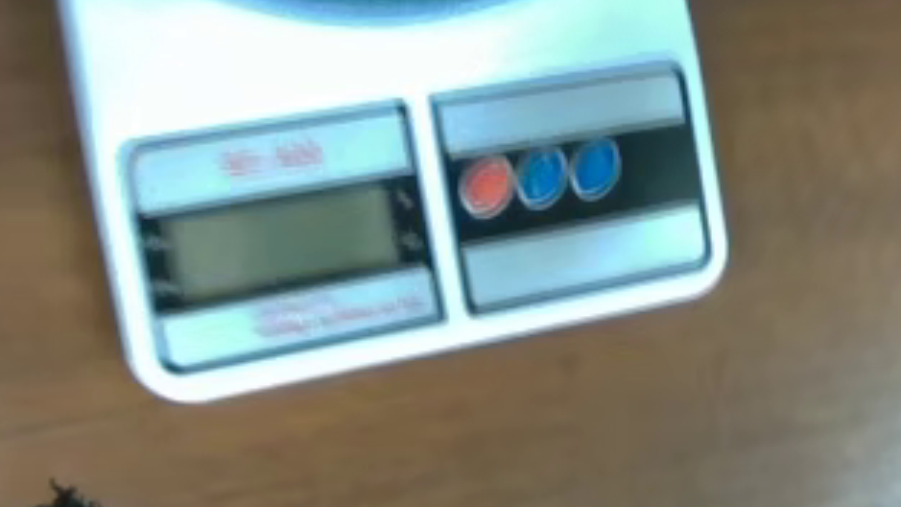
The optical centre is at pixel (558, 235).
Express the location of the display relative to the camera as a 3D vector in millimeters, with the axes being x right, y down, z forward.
(-72, 3, 225)
